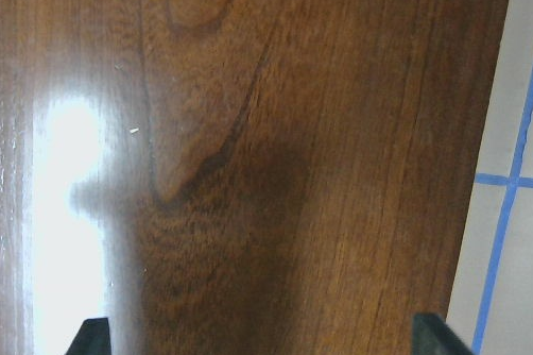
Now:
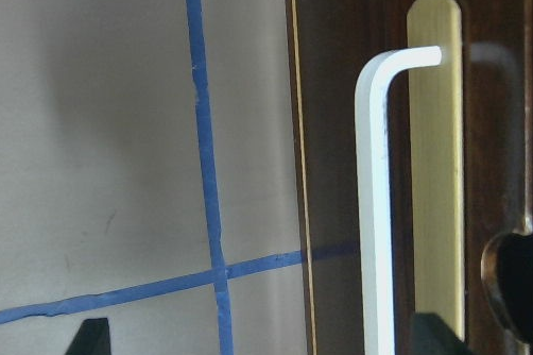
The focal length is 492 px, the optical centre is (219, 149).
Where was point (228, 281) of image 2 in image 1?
hidden
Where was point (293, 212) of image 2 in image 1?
hidden
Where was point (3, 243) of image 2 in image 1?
out of view
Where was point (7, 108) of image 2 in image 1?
out of view
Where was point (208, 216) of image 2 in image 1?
hidden
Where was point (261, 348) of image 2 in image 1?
hidden
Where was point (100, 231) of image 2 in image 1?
out of view
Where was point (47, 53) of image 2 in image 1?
out of view
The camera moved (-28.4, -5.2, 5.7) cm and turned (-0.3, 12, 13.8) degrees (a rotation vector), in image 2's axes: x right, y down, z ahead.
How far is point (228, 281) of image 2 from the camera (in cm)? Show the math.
Match in image 1: hidden, so can't triangulate
Depth by eye ≈ 35.2 cm
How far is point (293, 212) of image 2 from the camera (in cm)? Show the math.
Match in image 1: hidden, so can't triangulate
Depth by eye ≈ 35.9 cm
